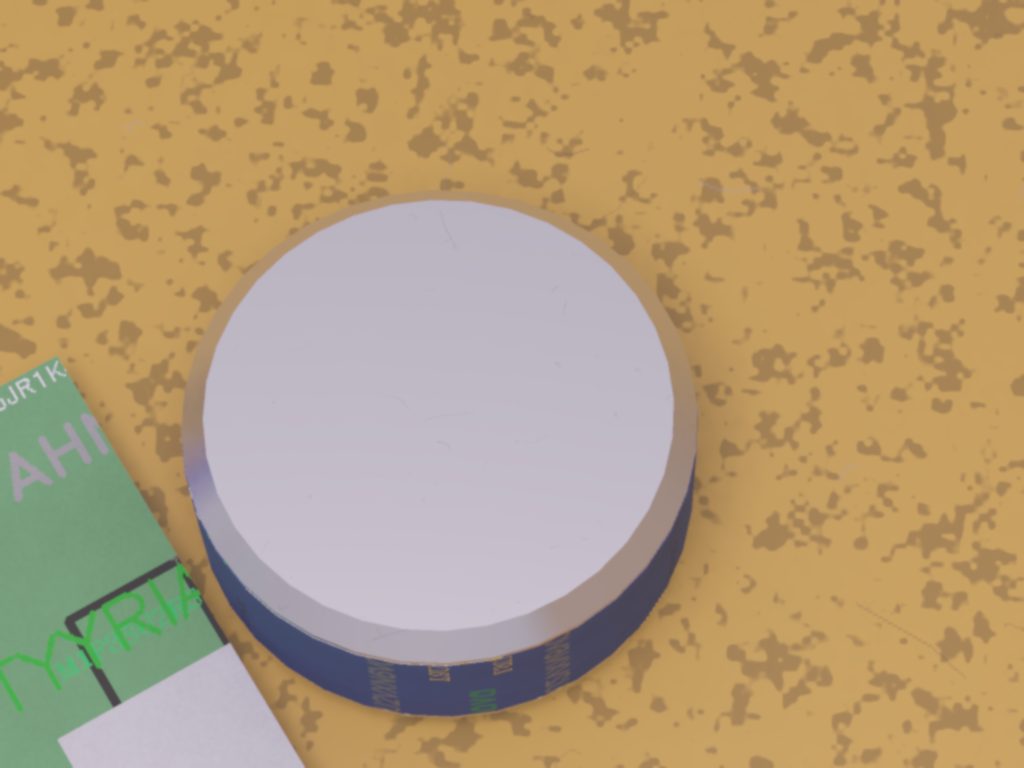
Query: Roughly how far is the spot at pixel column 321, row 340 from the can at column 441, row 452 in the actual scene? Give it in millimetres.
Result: Approximately 28mm.
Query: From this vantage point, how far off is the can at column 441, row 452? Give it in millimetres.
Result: Approximately 564mm.
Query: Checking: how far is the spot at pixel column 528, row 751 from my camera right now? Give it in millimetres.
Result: Approximately 579mm.
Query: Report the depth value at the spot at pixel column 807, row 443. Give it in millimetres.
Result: Approximately 601mm.
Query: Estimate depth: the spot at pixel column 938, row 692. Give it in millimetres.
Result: Approximately 582mm.
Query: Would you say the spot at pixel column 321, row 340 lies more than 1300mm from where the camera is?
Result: No.
